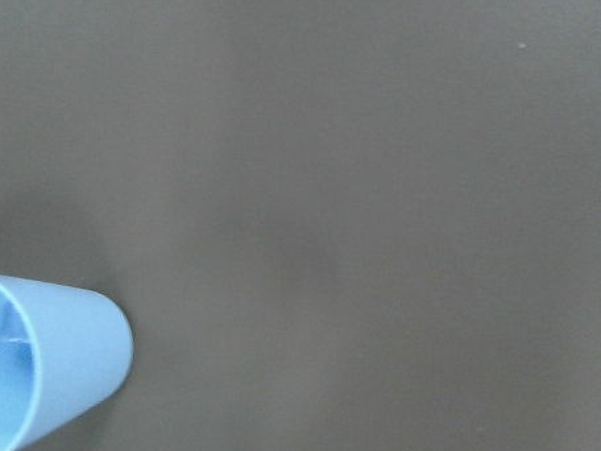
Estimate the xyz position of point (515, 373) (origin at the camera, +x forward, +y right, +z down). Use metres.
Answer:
(0.262, 0.093, 0.064)

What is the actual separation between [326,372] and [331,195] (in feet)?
0.273

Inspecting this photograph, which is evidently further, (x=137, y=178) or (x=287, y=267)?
(x=137, y=178)

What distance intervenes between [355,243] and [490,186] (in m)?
0.067

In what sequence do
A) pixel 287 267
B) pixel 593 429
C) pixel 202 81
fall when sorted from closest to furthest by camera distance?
pixel 593 429 → pixel 287 267 → pixel 202 81

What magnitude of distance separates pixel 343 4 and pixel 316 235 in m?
0.113

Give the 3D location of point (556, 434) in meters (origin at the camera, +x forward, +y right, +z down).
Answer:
(0.256, 0.109, 0.089)

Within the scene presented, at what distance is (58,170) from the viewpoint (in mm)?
334

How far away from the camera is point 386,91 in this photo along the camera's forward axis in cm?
28.7

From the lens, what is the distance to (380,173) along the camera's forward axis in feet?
0.935

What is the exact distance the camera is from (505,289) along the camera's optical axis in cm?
26.6

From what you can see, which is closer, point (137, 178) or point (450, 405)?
point (450, 405)

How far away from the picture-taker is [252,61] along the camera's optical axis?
30.7 centimetres

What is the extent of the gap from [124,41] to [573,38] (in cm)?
22.5

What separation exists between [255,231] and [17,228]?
138 mm

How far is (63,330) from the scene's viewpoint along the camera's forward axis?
0.254 meters

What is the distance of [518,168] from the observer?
26.8 centimetres

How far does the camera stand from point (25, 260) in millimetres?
336

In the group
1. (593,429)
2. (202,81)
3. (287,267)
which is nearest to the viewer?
(593,429)

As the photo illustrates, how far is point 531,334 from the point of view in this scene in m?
0.261

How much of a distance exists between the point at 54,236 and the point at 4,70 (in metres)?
0.102

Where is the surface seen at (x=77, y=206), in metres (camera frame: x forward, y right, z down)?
(0.329, -0.119, -0.010)
